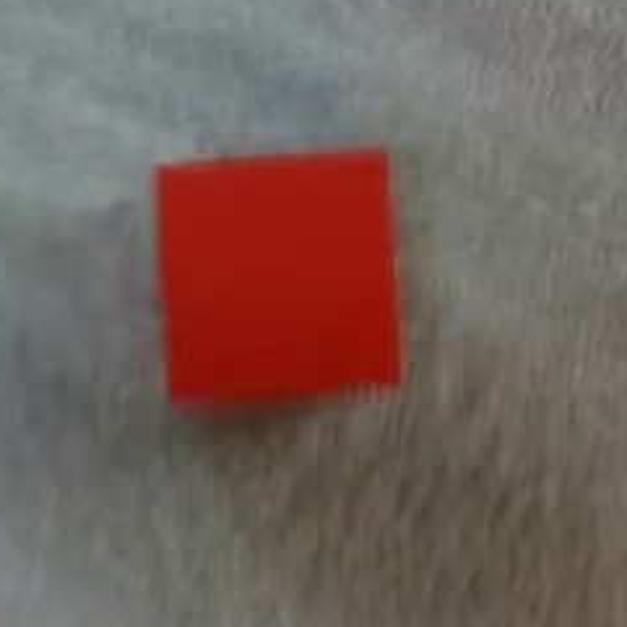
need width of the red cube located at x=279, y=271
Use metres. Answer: 0.040 metres
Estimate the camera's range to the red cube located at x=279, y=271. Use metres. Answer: 0.267 metres
